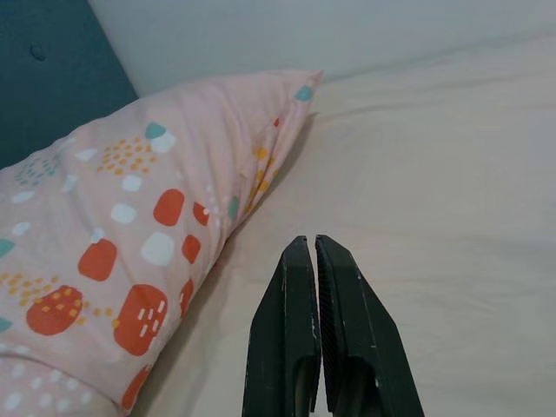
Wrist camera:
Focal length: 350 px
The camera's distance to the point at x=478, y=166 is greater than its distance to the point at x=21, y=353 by 17.5 cm.
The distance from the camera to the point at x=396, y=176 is 41.4 cm.
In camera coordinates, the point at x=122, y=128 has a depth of 38.7 cm.
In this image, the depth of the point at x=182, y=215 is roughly 30.9 cm.
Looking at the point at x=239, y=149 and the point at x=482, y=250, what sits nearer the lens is the point at x=482, y=250.
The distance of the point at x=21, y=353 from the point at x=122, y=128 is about 24.6 cm.
